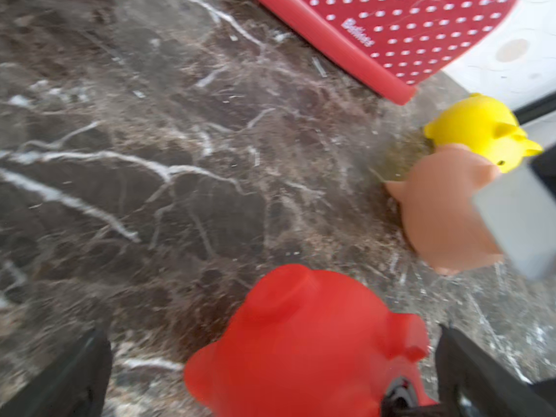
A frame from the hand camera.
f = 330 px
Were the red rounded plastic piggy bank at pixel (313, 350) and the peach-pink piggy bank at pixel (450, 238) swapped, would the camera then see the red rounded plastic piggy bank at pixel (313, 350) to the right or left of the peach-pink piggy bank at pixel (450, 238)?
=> right
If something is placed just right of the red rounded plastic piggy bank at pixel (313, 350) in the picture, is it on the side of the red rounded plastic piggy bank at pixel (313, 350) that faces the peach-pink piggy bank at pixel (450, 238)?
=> yes
